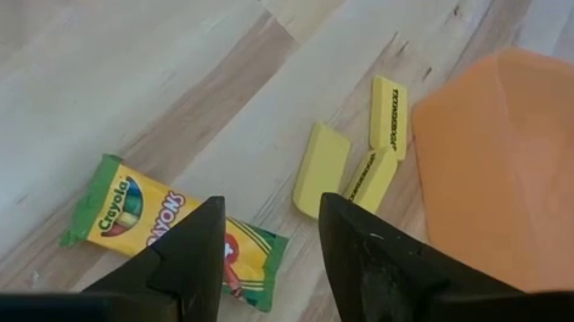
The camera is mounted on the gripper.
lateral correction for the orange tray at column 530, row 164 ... right
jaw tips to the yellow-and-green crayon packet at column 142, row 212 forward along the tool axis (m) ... 0.051
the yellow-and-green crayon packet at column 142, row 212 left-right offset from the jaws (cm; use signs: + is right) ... -5.2
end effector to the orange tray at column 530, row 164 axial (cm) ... 18.9
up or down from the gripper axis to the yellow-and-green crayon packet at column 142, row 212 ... down
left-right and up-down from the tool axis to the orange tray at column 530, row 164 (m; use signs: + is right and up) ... [0.219, -0.067]
